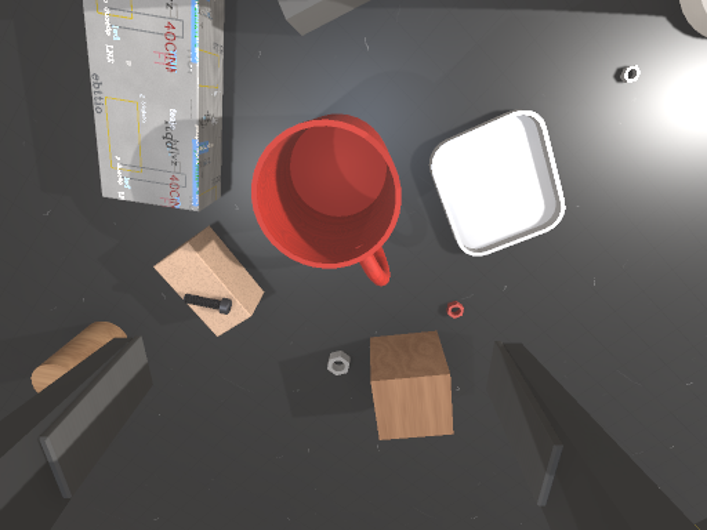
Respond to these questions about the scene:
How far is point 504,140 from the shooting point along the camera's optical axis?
0.29 metres

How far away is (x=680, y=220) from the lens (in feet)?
1.03

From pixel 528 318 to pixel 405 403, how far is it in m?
0.14

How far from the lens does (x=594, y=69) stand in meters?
0.27

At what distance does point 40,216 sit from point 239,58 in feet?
0.71

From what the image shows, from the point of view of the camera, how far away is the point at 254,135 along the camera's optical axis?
11.72 inches

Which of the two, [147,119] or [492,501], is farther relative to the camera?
[492,501]

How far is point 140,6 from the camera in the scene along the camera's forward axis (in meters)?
0.23

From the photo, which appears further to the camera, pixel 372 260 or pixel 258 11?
pixel 258 11

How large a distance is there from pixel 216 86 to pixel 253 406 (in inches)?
11.80

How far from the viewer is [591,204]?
0.31 metres

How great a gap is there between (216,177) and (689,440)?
52.6 centimetres

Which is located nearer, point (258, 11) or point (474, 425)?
point (258, 11)

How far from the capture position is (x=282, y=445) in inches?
16.55

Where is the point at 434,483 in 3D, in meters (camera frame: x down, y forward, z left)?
(0.245, 0.436, -0.090)

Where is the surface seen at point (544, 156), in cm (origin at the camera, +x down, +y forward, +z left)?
(-8.2, 29.4, -14.4)

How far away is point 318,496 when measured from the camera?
1.475 feet
